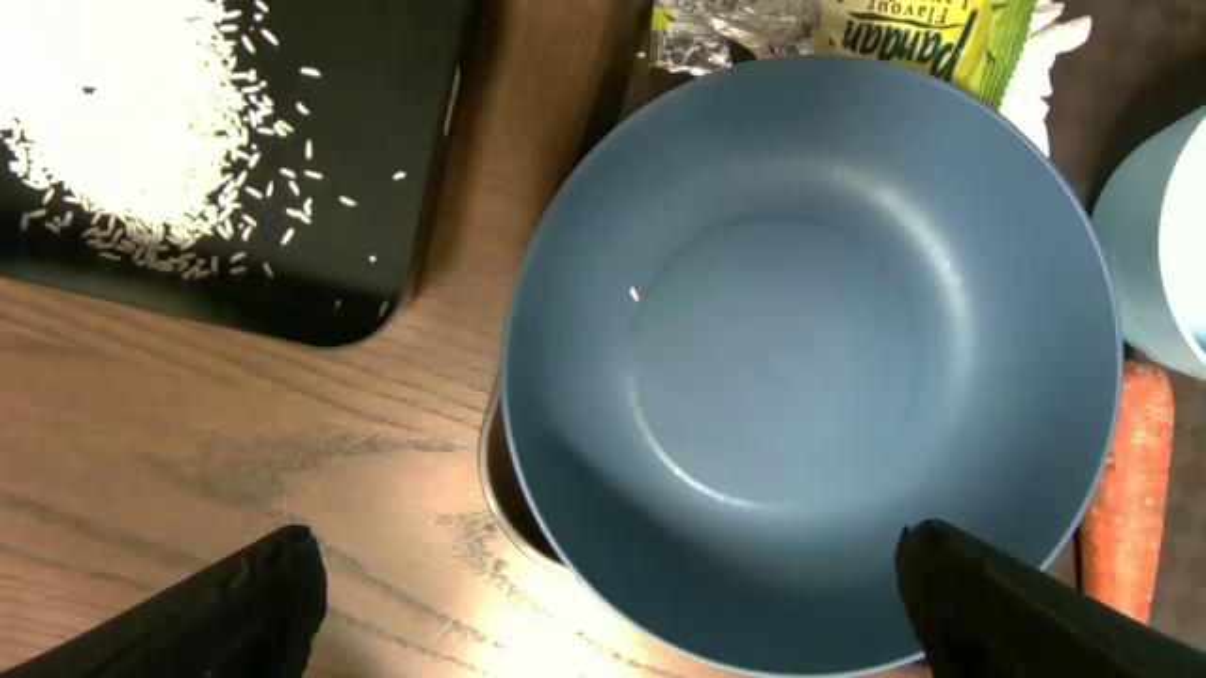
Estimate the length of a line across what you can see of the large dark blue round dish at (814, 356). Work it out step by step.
Physical size ≈ 20.2 cm
Edge pixels: (555, 545), (1061, 180)
Size in pixels = √((1061 − 555)² + (545 − 180)²) = 624 px
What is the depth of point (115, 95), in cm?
22.9
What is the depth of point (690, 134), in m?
0.209
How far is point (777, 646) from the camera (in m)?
0.204
